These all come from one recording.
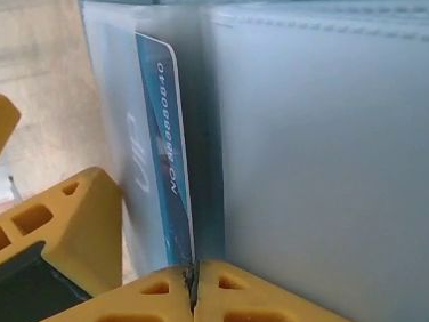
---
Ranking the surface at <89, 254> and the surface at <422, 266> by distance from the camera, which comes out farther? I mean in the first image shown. the surface at <89, 254>
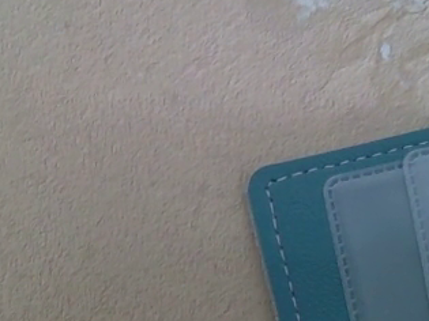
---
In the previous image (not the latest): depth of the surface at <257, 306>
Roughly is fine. 3 inches
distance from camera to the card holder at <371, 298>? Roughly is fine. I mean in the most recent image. 4 inches
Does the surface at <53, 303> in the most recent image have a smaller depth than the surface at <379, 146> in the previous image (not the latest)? no
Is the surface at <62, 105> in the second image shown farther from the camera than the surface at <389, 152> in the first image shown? yes
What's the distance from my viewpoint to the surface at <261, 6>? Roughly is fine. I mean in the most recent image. 4 inches
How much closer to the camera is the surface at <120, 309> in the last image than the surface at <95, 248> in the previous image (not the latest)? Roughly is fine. 1 inch
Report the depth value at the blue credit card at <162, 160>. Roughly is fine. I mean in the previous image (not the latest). 4 inches
